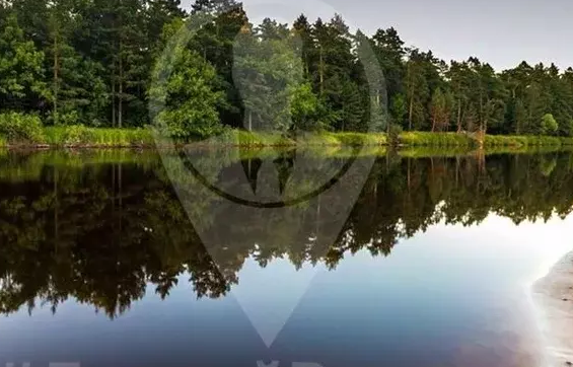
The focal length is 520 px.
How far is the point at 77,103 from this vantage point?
6112 cm

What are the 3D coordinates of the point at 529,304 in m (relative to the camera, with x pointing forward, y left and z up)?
(11.26, -5.21, -2.61)

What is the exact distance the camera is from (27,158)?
143 feet

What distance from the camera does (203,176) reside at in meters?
38.2

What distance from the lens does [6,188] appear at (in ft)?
83.2

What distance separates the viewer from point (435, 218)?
905 inches

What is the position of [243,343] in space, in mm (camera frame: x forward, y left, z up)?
(8847, 751, -2765)

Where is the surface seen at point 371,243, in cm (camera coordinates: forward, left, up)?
(1754, -284, -205)

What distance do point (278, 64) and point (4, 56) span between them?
1390 inches

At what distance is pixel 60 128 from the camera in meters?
57.8

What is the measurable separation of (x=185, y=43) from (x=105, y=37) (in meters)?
10.9

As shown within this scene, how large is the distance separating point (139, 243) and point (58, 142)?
154 feet

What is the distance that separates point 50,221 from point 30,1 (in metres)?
56.6

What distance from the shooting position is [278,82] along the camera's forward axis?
73.5 meters

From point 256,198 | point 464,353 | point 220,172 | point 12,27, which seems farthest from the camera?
point 12,27

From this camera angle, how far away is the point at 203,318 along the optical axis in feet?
32.5

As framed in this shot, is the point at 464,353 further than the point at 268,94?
No

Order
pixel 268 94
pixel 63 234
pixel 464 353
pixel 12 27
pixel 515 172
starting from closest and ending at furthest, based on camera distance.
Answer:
pixel 464 353, pixel 63 234, pixel 515 172, pixel 12 27, pixel 268 94

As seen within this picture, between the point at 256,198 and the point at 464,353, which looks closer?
the point at 464,353

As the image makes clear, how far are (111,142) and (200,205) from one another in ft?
132

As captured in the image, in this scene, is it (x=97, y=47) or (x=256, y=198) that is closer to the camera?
(x=256, y=198)

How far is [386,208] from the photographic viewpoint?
25513 mm

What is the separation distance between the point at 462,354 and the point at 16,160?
41.0m
